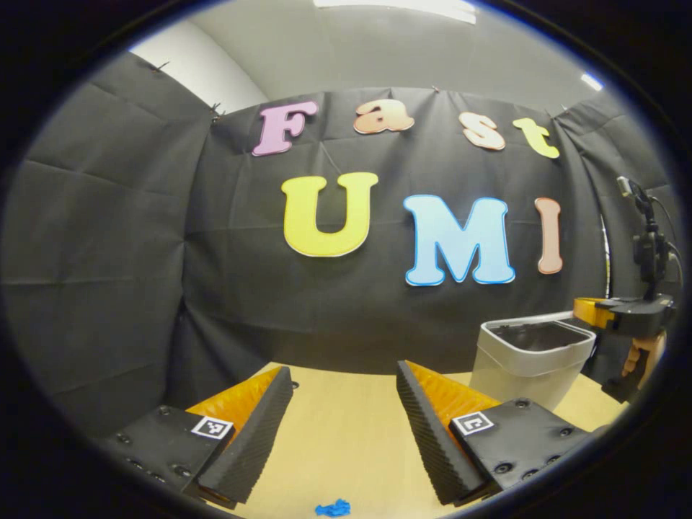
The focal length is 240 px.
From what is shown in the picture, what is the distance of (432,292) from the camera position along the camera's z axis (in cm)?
55.2

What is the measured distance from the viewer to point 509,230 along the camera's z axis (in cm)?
52.8

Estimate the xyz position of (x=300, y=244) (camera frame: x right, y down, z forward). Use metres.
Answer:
(-0.125, -0.046, 0.618)

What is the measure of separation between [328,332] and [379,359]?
0.170 m

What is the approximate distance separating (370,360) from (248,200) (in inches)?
26.07

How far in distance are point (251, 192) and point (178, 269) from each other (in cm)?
40.1

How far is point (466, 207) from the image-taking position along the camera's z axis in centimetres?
55.0

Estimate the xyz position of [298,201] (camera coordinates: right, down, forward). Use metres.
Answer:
(-0.134, -0.190, 0.632)

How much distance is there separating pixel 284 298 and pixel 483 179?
2.302 feet

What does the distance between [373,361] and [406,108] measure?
928mm

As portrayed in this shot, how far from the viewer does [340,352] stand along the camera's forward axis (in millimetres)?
607

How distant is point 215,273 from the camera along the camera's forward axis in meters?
0.652

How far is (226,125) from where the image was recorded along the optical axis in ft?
2.327

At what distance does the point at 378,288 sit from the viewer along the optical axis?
58.8cm

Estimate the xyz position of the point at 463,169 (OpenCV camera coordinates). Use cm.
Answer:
(34.1, -29.5, 55.7)

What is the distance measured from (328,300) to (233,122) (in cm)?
88.1

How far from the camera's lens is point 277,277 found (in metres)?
0.640

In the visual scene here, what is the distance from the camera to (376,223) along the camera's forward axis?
600 millimetres
